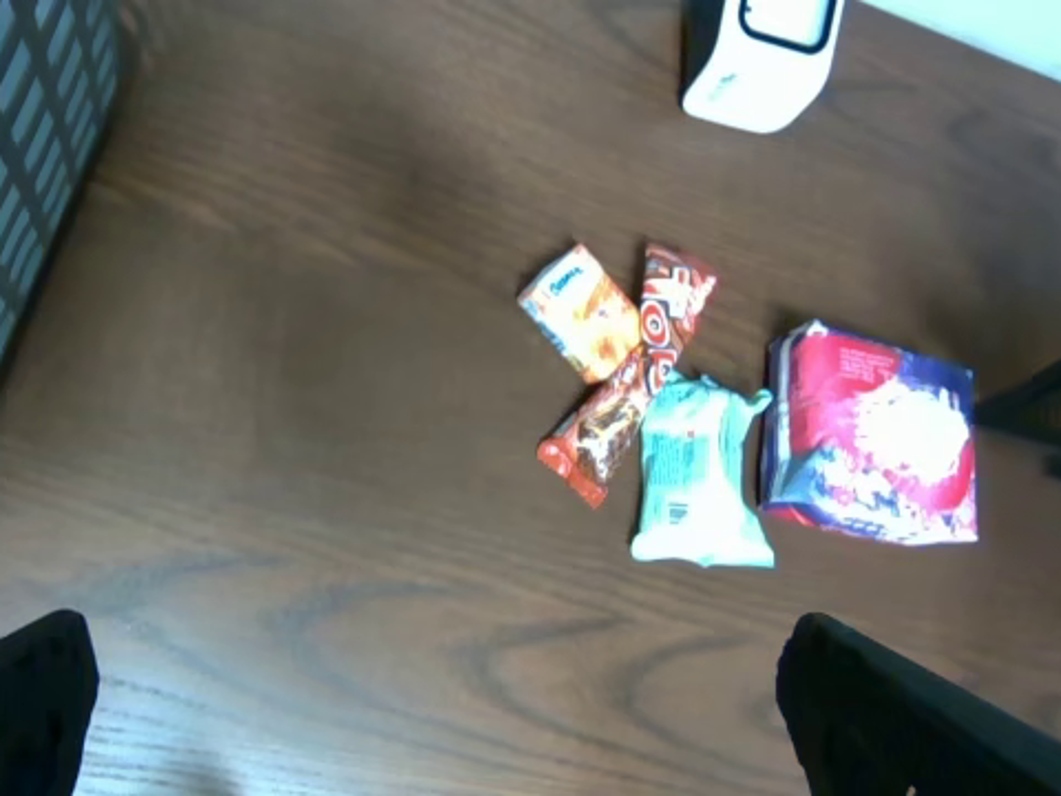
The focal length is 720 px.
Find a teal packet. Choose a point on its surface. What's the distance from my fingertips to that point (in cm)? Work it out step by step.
Where the fingertips would meet: at (427, 652), depth ≈ 9.5 cm
Teal packet: at (699, 522), depth ≈ 43.2 cm
Forward = object depth - fingertip depth = 43.2 - 9.5 = 33.7 cm
Right of the fingertips ≈ 16.0 cm
Down from the fingertips ≈ 4.1 cm
Distance = sqrt(forward^2 + right^2 + down^2) = sqrt(33.7^2 + 16.0^2 + 4.1^2) = 37.5 cm
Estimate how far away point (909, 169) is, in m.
0.566
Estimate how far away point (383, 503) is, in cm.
42.1
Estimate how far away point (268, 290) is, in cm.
42.8
